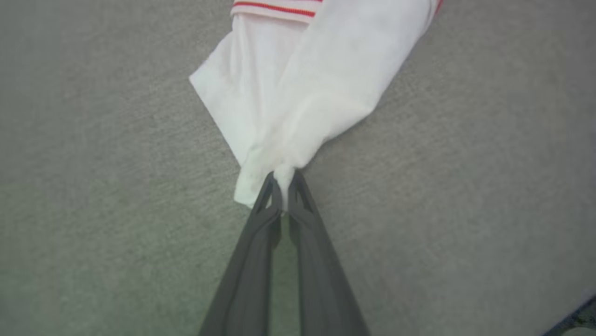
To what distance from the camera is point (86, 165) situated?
11.7cm

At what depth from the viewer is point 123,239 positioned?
0.347ft

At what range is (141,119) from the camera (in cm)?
12.4

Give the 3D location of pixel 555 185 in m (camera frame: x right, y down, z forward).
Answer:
(0.127, 0.013, 0.107)

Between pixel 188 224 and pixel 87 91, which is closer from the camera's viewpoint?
pixel 188 224

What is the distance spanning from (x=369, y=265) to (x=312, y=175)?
0.048m

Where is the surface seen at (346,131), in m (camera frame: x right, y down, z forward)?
(0.024, -0.015, 0.116)

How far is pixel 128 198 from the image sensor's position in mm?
111

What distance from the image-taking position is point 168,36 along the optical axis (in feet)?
0.472

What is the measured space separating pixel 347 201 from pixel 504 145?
0.085 metres

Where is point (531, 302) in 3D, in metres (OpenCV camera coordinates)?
(0.103, 0.063, 0.095)

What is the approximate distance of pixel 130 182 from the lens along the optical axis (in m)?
0.113

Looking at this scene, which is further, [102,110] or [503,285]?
[102,110]

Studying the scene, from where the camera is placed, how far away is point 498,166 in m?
0.110

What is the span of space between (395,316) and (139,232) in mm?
122

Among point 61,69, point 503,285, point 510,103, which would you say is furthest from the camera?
point 61,69

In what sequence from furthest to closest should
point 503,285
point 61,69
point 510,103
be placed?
point 61,69 → point 510,103 → point 503,285

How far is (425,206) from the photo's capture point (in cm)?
10.6

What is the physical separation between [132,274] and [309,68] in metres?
0.130

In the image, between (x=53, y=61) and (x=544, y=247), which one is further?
(x=53, y=61)

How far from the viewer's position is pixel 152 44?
14.3 centimetres

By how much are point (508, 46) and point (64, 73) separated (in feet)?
0.916
